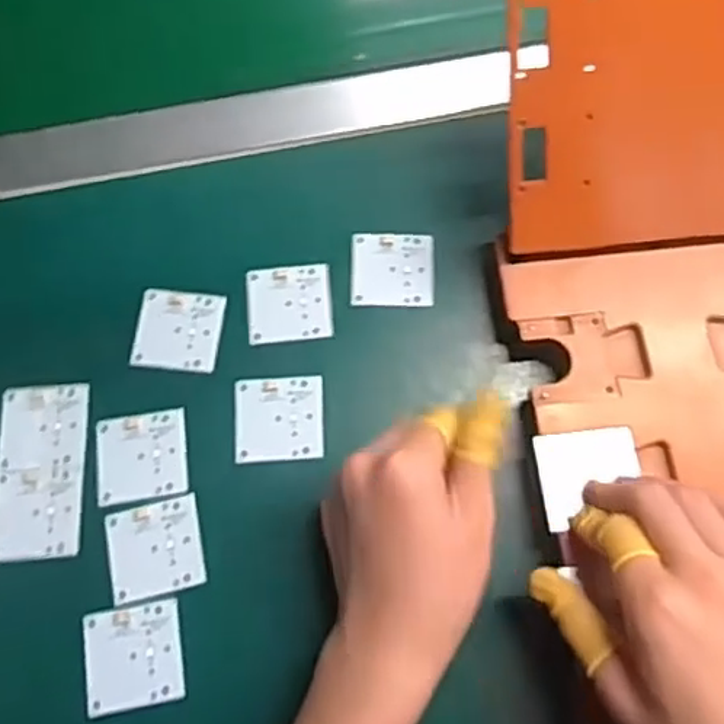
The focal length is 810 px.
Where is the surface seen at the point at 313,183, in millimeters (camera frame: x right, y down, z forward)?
(-35, -130, 566)

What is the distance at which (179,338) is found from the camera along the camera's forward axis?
1.563 ft

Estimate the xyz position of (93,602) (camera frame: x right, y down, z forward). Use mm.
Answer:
(-139, 118, 451)

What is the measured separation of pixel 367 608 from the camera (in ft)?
1.239

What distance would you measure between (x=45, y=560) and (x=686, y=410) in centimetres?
34.1

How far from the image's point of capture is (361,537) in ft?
1.241

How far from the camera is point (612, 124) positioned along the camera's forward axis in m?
0.397

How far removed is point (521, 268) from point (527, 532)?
5.51 inches

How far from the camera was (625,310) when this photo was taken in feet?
1.441

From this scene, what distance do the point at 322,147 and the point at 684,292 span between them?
257 mm

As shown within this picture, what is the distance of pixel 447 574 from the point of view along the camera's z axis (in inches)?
14.80

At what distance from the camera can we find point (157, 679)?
44.1cm

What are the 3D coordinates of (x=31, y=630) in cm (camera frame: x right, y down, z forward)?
(-16.8, 12.9, 44.5)

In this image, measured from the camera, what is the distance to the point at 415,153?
21.51 inches

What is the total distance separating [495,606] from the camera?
456 mm

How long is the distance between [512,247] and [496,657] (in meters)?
0.206

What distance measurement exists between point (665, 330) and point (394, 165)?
8.51 inches
